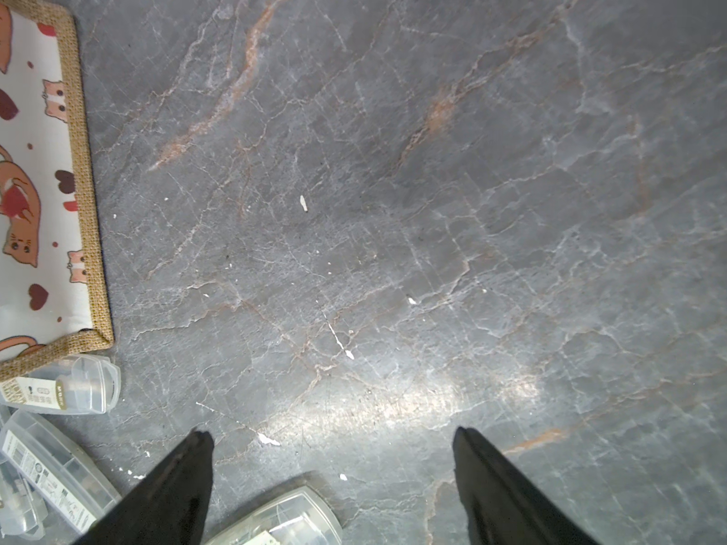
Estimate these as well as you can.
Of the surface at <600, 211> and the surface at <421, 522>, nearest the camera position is the surface at <600, 211>.
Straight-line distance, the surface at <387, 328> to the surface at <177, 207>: 155 mm.
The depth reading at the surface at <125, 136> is 192 mm.
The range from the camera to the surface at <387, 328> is 180 mm.
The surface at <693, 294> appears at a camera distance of 155 mm.
